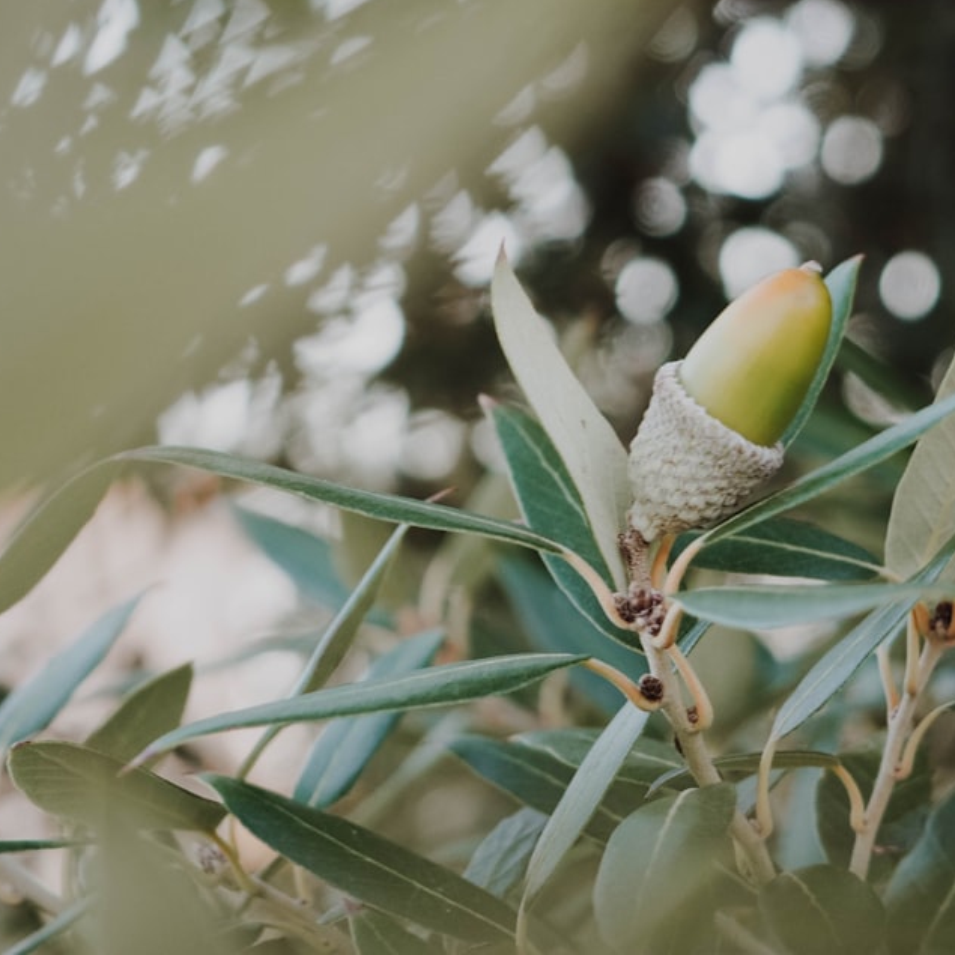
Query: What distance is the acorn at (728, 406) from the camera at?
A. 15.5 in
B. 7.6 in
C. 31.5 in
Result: B.
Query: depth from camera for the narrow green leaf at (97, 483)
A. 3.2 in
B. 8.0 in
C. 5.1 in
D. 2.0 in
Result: B.
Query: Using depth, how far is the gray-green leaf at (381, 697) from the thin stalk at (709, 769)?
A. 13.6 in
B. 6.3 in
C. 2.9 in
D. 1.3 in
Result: D.
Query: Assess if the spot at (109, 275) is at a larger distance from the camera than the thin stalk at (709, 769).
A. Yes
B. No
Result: B.
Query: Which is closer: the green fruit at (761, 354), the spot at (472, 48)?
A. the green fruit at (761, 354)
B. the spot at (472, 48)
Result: B.
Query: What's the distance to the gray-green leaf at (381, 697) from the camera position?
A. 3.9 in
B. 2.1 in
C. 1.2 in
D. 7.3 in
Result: D.
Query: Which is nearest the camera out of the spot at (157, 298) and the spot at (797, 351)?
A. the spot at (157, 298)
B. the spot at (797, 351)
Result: A.
